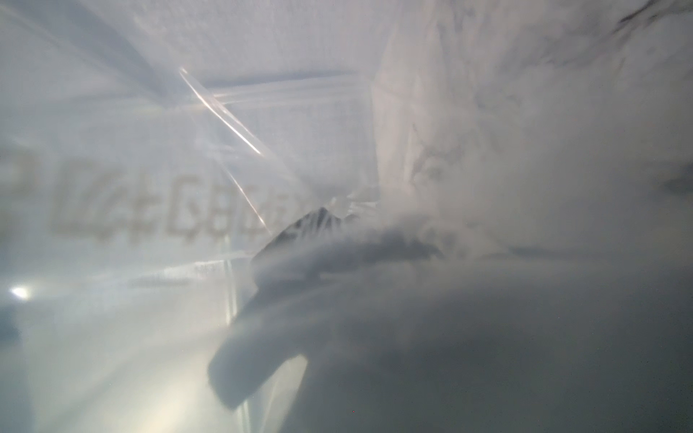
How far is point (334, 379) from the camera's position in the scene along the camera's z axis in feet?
0.247

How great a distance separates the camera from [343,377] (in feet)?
0.243

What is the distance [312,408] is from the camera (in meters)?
0.061
